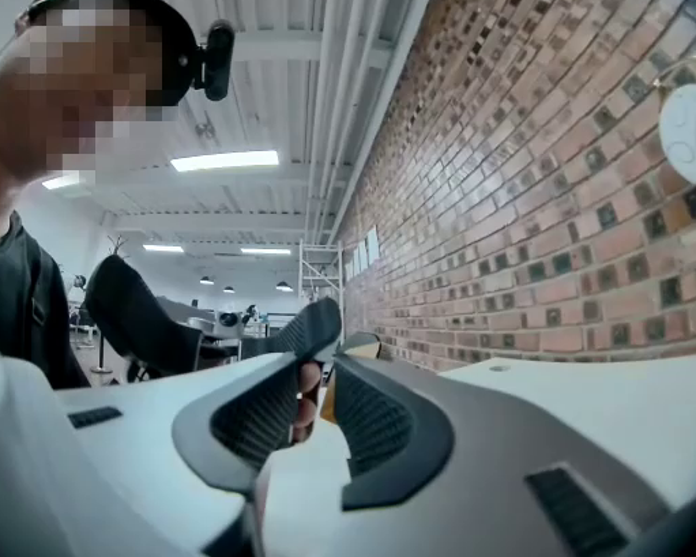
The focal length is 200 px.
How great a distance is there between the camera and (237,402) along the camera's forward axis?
61mm

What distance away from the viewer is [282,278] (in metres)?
4.589

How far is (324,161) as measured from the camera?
211.6 centimetres

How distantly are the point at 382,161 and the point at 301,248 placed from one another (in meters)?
1.800

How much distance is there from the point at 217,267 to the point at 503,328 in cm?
526.6

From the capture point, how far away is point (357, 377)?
91mm

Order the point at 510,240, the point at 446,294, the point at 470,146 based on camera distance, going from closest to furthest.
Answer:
the point at 510,240 → the point at 470,146 → the point at 446,294

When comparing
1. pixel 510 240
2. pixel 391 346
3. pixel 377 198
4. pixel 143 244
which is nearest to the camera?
pixel 510 240

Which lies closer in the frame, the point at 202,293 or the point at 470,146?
the point at 470,146

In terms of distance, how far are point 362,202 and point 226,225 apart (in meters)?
3.188

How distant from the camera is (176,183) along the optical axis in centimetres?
222.4

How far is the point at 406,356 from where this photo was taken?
1.191m

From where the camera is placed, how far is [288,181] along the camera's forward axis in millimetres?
2544

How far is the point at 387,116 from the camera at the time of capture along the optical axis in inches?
50.37

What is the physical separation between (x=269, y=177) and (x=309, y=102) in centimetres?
117.5

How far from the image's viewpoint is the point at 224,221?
3.707 metres

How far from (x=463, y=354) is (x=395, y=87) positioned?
1639 millimetres

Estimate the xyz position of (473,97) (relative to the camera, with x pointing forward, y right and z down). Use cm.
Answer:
(54.5, 50.0, -64.5)

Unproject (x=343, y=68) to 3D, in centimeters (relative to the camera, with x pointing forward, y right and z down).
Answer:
(101.4, 2.5, -145.9)

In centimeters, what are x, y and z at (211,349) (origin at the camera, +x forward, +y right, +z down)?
(13.5, -10.1, 5.7)

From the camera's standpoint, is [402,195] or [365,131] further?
[365,131]

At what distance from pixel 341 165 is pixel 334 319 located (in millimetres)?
3016

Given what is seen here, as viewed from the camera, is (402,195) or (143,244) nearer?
(402,195)
